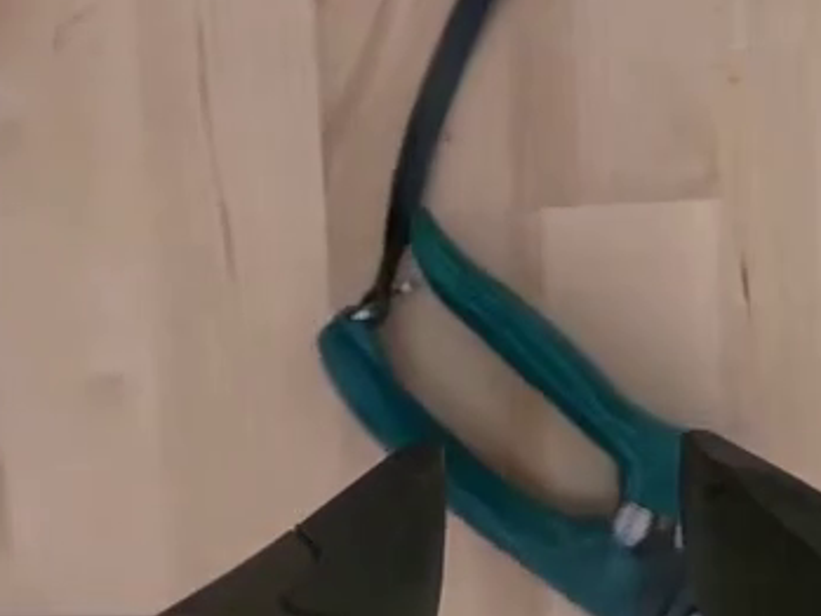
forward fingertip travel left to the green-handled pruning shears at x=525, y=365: 63 millimetres
